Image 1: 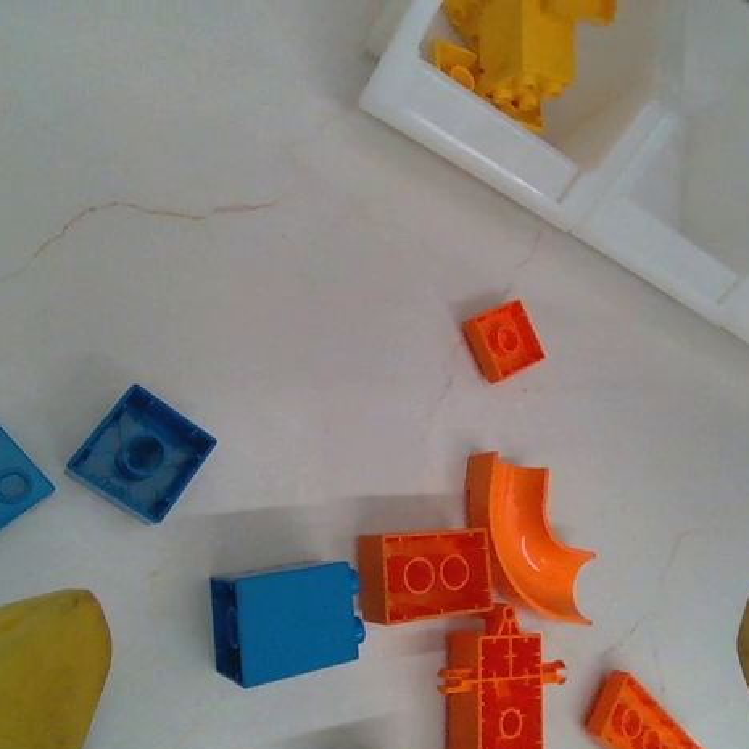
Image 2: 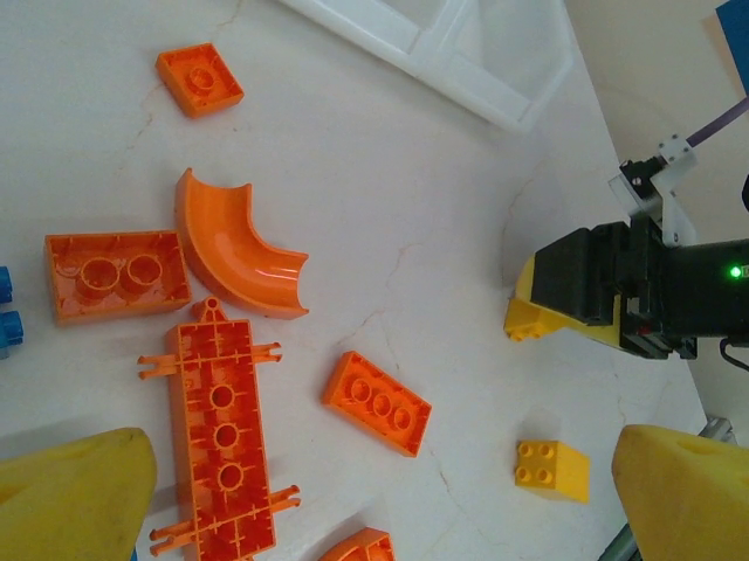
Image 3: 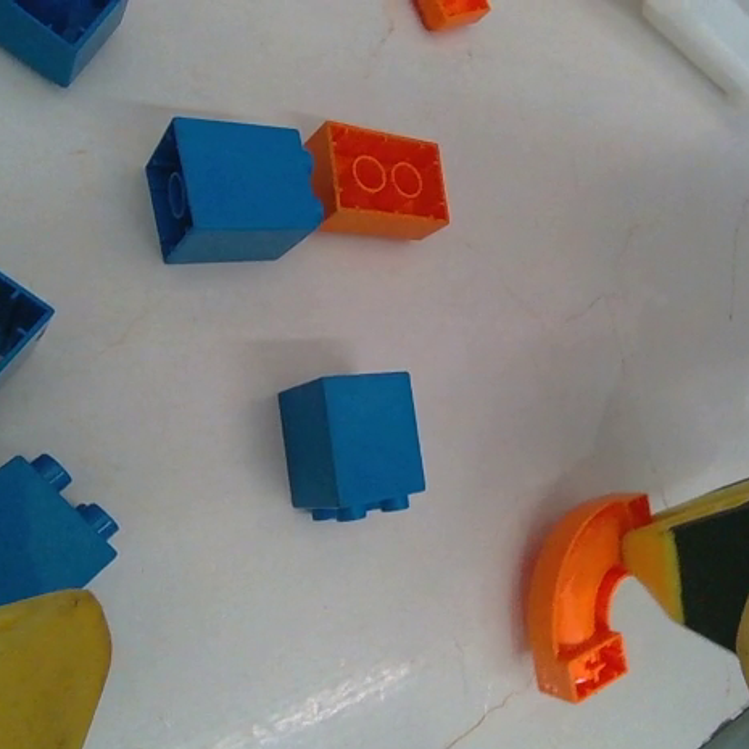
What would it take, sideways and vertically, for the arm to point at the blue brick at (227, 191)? 5.3 centimetres left and 4.5 centimetres up should do it.
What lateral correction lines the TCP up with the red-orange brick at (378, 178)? Close to 1.4 centimetres left.
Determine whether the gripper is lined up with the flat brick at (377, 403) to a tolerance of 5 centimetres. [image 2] Nope
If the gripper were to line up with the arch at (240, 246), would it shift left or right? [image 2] That's left.
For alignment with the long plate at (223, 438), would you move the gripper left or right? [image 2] The answer is left.
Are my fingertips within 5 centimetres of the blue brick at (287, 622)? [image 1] Nope
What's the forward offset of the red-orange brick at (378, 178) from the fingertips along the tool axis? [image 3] 16.1 centimetres or so.
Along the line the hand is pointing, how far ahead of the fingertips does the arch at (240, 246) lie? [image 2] The arch at (240, 246) is 13.8 centimetres ahead.
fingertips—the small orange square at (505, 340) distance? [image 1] 21.8 centimetres, roughly.
